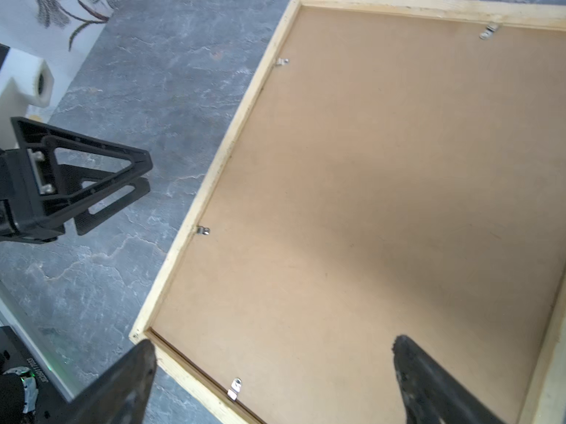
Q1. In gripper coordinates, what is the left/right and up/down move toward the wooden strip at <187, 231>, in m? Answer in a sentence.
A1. To center the wooden strip at <187, 231> on the tool axis, the gripper moves 0.103 meters left and 0.068 meters down.

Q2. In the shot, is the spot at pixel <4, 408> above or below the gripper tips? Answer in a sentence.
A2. The spot at pixel <4, 408> appears below the gripper tips in the shot.

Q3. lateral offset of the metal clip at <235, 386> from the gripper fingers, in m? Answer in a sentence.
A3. The left/right gap between the gripper fingers and the metal clip at <235, 386> measures 0.036 meters left.

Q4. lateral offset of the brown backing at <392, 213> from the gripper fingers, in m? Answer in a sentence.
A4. The left/right gap between the gripper fingers and the brown backing at <392, 213> measures 0.113 meters right.

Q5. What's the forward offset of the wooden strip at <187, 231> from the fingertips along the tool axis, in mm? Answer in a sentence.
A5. Along where the gripper points, the separation between its tips and the wooden strip at <187, 231> is 198 millimeters.

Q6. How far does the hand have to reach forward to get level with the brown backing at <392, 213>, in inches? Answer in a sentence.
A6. In the gripper's forward direction, the gap from the tips to the brown backing at <392, 213> measures 5.7 inches.

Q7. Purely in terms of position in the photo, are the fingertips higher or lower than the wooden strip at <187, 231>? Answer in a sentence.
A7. In the photo, the fingertips appear lower than the wooden strip at <187, 231>.

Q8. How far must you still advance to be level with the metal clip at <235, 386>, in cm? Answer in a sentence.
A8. Looking down the gripper's axis, the fingertips are behind the metal clip at <235, 386> by 8.4 centimeters.

